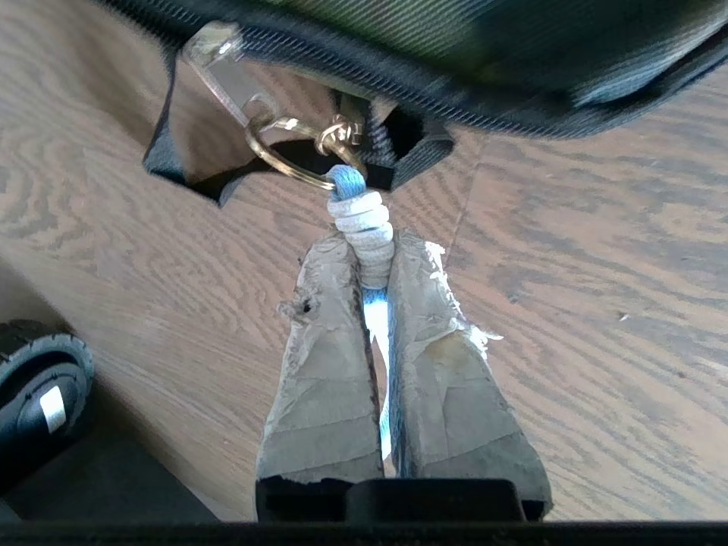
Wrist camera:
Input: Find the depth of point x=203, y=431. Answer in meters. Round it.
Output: around 0.51 meters
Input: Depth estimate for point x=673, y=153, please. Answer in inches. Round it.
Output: around 10 inches
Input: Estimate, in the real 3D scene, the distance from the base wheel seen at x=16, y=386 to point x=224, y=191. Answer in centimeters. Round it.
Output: around 28 centimeters
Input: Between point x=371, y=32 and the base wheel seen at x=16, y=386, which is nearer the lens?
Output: point x=371, y=32
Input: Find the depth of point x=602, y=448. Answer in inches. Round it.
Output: around 14 inches
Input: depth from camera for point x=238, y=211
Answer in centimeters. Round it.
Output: around 36 centimeters
